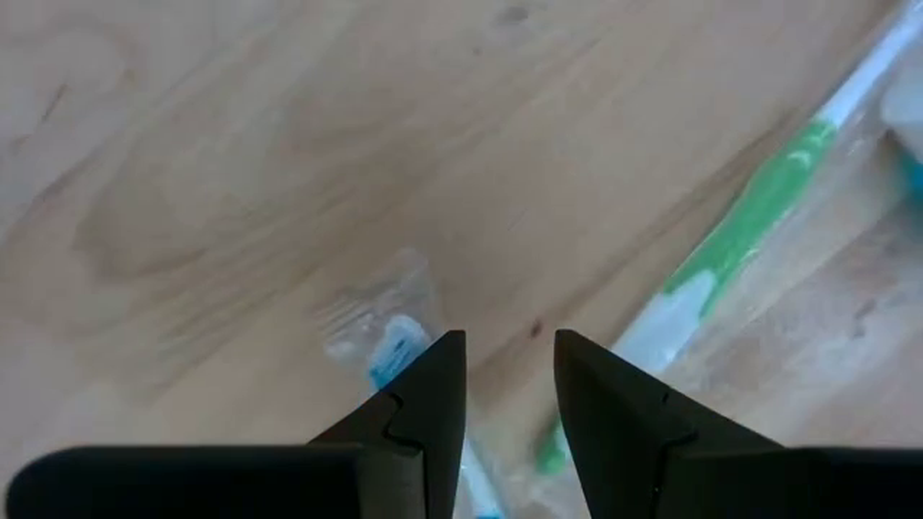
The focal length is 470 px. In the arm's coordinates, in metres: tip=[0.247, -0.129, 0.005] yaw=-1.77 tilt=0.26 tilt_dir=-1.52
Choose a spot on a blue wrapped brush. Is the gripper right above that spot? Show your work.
Blue wrapped brush: at (385, 346)
Spot straight below the gripper: (492, 325)
Offset right in the picture ~ -0.027 m
Offset up in the picture ~ -0.002 m
Picture right, in the arm's axes = (cos(yaw), sin(yaw)) = (cos(-1.77), sin(-1.77)) = (-0.198, -0.980)
Picture up, in the arm's axes = (-sin(yaw), cos(yaw)) = (0.980, -0.198)
Move = offset right * picture right + offset up * picture up = -0.027 * (-0.198, -0.980) + (-0.002) * (0.980, -0.198) = (0.003, 0.027) m
New position = tip + move = (0.247, -0.129) + (0.003, 0.027) = (0.250, -0.102) m
Length of the move = sqrt(0.003**2 + 0.027**2) = 0.027 m
Lined up (within 0.02 m)? 0.027 >= 0.02, so no
